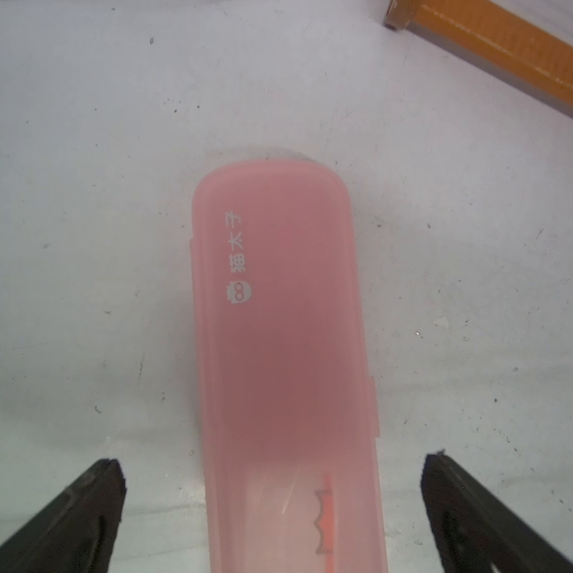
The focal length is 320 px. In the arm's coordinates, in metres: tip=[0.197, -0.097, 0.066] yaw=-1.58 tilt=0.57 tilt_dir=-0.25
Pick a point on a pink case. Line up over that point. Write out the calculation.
Pink case: at (287, 387)
Spot straight below the gripper: (245, 418)
Gap right in the image ≈ 0.019 m
Gap up in the image ≈ 0.012 m
Image right, in the arm's axes = (cos(yaw), sin(yaw)) = (cos(-1.58), sin(-1.58)) = (-0.009, -1.000)
Image up, in the arm's axes = (-sin(yaw), cos(yaw)) = (1.000, -0.009)
Move = gap right × image right + gap up × image up = 0.019 × (-0.009, -1.000) + 0.012 × (1.000, -0.009) = (0.012, -0.019) m
New position = tip + move = (0.197, -0.097) + (0.012, -0.019) = (0.209, -0.116) m
Distance to move = √(0.012² + (-0.019)²) = 0.022 m
Lined up already (within 0.02 m)? 0.022 ≥ 0.02, so no
